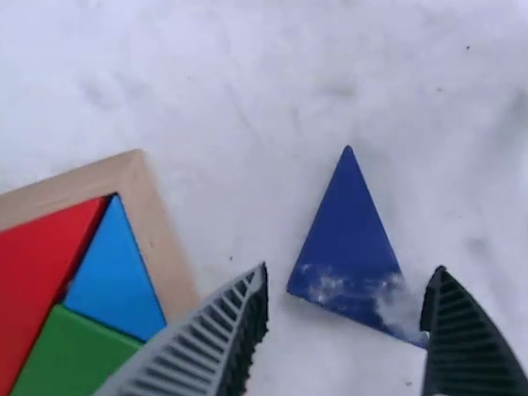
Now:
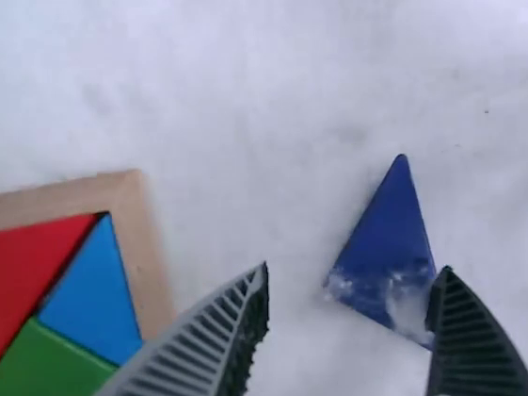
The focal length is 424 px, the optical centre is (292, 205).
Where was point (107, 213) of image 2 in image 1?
[117, 194]
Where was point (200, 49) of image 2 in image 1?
[186, 28]
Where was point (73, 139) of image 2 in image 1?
[77, 131]
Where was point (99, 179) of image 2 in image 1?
[105, 163]
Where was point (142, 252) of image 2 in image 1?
[155, 227]
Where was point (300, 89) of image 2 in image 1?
[287, 51]
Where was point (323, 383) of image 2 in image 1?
[353, 340]
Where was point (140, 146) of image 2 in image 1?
[141, 129]
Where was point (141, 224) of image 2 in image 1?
[150, 201]
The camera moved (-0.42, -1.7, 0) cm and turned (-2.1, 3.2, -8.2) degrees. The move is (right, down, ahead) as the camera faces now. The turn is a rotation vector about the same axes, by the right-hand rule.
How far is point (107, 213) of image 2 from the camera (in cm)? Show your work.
In image 1: (117, 194)
Lens distortion: small
Corrected for the turn = (117, 194) rotated by (2.1, -3.2, 8.2) degrees = (93, 151)
Shift in y = 151 - 213 = -62 px
Pixels from centre = 151 - 205 = -54 px
Depth = (focal length * move down - pixels from centre * move ahead) / shift = (424 * (-1.7) - (-54) * 0) / (-62) = (-720.8 - 0) / (-62) = -720.8 / (-62) = 11.6 cm
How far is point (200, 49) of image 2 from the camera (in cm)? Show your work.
In image 1: (186, 28)
Lens distortion: small
Corrected for the turn = (186, 28) rotated by (2.1, -3.2, 8.2) degrees = (187, -9)
Shift in y = -9 - 49 = -58 px
Pixels from centre = -9 - 205 = -214 px
Depth = (focal length * move down - pixels from centre * move ahead) / shift = (424 * (-1.7) - (-214) * 0) / (-58) = (-720.8 - 0) / (-58) = -720.8 / (-58) = 12.4 cm
